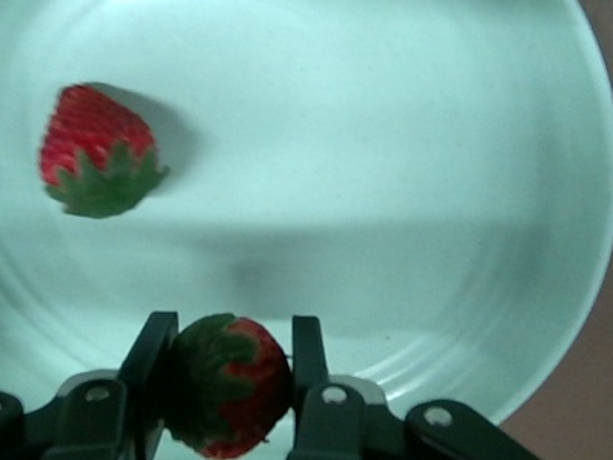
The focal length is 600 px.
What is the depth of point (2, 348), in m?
0.19
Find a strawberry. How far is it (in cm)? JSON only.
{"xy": [230, 391], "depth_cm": 12.7}
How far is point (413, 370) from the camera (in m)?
0.18
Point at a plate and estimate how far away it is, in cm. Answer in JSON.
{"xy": [542, 45], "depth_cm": 13.2}
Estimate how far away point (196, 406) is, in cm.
12.7
